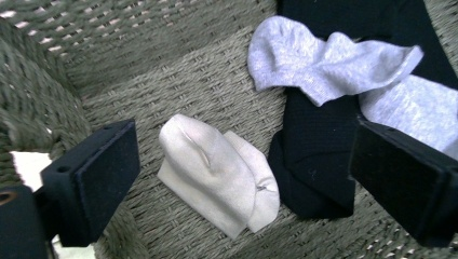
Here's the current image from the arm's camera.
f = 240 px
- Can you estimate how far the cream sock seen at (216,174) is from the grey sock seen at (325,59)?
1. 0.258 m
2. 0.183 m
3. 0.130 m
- 3
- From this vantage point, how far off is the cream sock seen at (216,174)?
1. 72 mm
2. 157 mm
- 2
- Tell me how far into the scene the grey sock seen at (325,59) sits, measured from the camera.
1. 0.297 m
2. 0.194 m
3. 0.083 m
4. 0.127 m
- 2
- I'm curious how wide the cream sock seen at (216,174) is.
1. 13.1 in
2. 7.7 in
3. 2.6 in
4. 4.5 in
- 3
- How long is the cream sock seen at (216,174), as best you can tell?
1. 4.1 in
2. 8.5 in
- 1
